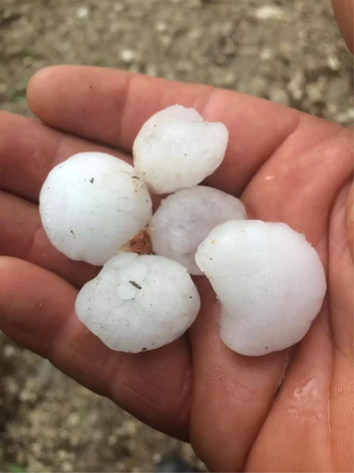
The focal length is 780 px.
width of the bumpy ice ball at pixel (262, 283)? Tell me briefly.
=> 37 mm or so.
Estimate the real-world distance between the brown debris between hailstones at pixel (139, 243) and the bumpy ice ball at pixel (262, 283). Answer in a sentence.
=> It comes to 40 mm.
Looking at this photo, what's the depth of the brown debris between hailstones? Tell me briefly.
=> 232 mm from the camera.
